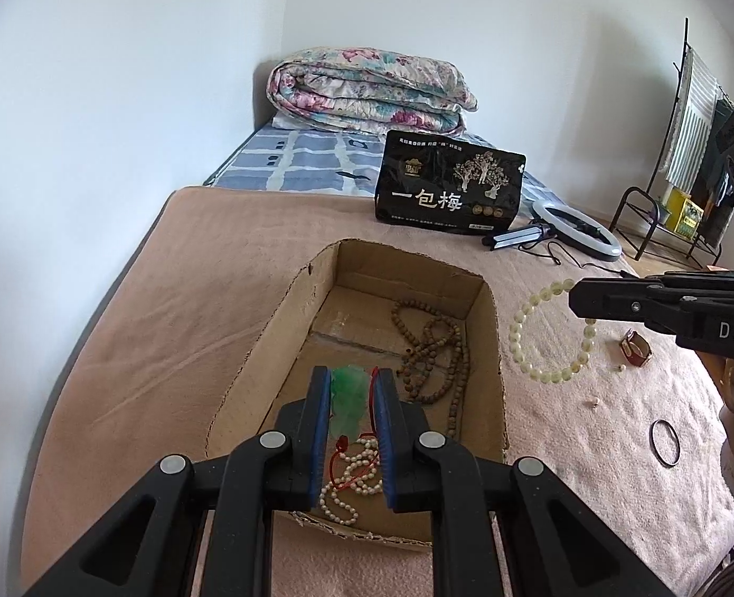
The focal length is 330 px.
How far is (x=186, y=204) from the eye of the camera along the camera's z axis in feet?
1.467

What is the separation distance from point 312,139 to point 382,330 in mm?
804

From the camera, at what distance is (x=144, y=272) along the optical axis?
336 mm

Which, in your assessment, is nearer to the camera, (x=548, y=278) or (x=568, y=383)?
(x=568, y=383)

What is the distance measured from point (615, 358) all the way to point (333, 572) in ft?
1.377

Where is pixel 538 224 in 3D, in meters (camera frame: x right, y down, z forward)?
(0.342, -0.144, 0.570)

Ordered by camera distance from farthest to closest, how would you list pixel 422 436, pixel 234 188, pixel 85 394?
pixel 234 188 > pixel 85 394 > pixel 422 436

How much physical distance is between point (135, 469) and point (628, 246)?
7.865ft

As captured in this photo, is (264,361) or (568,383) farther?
(568,383)

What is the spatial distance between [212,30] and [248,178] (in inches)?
14.03

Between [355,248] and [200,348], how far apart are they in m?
0.186

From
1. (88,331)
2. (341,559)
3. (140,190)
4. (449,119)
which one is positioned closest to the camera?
(341,559)

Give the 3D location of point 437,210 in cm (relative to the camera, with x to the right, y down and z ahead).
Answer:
(11.3, -13.9, 49.8)

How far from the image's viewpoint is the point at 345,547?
17.3cm

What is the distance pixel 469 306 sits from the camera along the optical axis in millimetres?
342

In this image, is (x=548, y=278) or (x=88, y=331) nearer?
(x=88, y=331)

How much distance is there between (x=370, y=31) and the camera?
1.138 m

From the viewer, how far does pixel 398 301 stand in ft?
1.153

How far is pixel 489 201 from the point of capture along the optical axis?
19.15 inches

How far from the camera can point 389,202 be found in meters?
0.488

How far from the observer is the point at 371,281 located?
358 mm

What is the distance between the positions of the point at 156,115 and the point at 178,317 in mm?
324

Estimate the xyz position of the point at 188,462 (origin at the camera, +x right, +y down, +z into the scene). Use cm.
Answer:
(-4.4, 4.1, 6.4)
